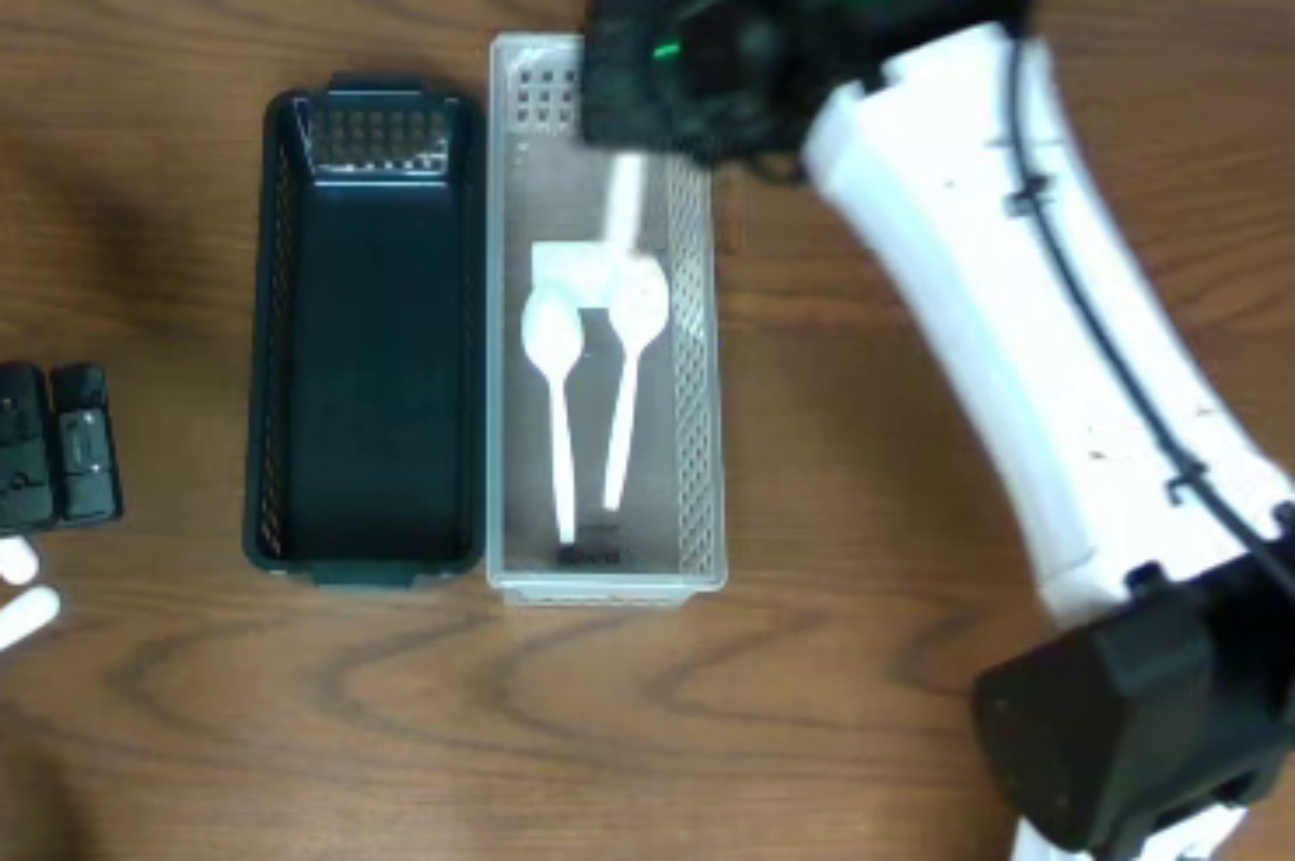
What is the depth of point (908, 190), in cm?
49.2
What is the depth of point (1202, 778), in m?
0.50
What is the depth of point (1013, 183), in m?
0.48
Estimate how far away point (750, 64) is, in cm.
52.1
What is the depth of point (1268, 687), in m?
0.50
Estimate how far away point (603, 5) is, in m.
0.68
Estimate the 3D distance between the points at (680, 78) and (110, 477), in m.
0.28
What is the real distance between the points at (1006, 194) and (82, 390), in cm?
35.8
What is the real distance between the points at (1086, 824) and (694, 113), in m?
0.31
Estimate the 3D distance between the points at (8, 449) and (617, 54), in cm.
30.2
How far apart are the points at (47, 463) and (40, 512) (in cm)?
1.9
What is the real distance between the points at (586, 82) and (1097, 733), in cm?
34.3
